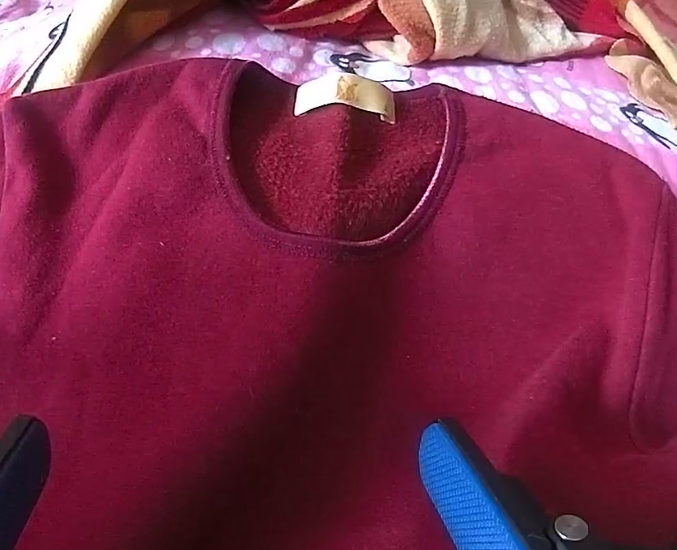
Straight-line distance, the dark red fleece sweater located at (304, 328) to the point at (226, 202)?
6.3 cm
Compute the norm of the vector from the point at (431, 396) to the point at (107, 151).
17.1 cm
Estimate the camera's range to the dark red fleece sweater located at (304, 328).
16.4 cm
